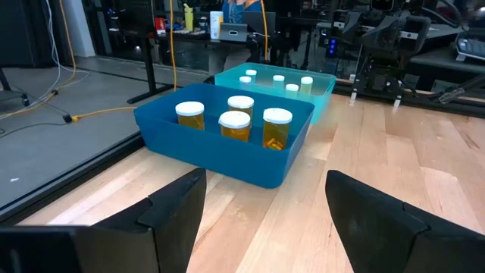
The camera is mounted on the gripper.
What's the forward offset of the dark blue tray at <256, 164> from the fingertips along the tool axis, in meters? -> Along the tool axis, the dark blue tray at <256, 164> sits beyond the tool tip by 0.191 meters.
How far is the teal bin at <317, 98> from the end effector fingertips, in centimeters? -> Distance from the claw tips to the teal bin at <317, 98> is estimated at 40.4 centimeters.
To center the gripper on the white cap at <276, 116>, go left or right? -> Relative to the end effector, the white cap at <276, 116> falls on the right.
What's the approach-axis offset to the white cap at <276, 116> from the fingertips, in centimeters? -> Looking down the gripper's axis, the fingertips are behind the white cap at <276, 116> by 27.2 centimeters.
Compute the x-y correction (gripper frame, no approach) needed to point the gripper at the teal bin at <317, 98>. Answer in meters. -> To line the gripper up with the teal bin at <317, 98> in its own frame, it should move 0.130 meters to the right and 0.033 meters down.
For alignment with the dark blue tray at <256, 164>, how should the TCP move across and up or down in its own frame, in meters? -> The in-plane displacement from the gripper axis to the dark blue tray at <256, 164> amounts to 0.004 meters to the right and 0.084 meters down.
